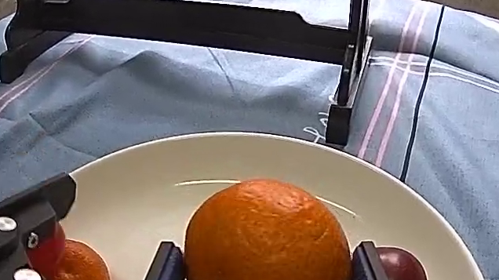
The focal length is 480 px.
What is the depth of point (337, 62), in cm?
40.4
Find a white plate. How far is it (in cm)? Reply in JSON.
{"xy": [456, 266], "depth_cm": 22.3}
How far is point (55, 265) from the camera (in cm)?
20.7
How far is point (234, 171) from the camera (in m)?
0.296
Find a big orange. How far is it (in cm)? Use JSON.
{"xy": [267, 262], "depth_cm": 10.7}
